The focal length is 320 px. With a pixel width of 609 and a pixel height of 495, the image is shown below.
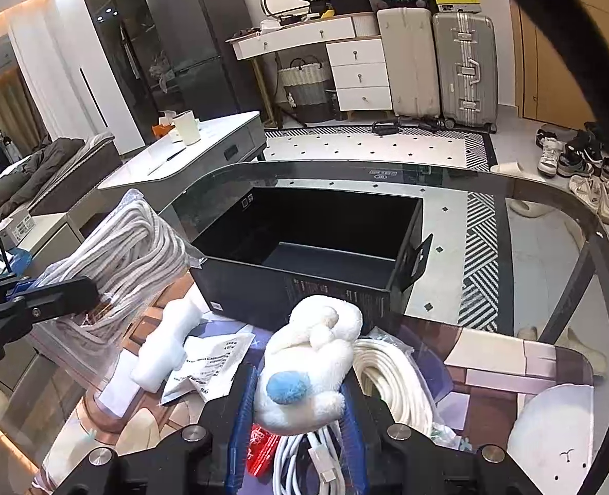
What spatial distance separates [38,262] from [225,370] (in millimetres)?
628

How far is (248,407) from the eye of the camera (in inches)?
3.53

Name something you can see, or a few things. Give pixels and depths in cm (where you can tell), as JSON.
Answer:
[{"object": "printed mat", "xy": [511, 367], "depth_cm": 18.6}, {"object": "box", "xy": [306, 259], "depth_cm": 32.4}, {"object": "white USB cable", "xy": [311, 480]}, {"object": "bag", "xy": [388, 377], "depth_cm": 16.4}, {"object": "paper sheet", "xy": [213, 362], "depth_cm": 22.8}, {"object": "red packet", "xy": [262, 449], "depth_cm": 16.7}]

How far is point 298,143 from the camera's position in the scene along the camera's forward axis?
1831 millimetres

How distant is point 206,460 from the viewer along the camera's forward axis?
6.3cm

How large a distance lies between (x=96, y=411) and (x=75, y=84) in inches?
148.01

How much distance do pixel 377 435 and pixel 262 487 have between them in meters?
0.14

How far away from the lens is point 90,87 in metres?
2.44

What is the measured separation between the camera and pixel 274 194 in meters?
0.31

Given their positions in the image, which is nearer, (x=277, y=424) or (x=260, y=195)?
(x=277, y=424)

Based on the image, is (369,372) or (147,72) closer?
(369,372)

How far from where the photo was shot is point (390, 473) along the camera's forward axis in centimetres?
6.1

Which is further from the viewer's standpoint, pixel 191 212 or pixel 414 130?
pixel 414 130

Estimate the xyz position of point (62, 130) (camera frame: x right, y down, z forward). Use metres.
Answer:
(-2.579, -1.409, 2.529)

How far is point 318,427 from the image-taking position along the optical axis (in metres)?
0.09

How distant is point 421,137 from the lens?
5.184ft

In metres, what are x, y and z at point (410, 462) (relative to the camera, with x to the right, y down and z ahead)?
(0.026, 0.051, 0.060)

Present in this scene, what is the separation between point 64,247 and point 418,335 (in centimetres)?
75.4
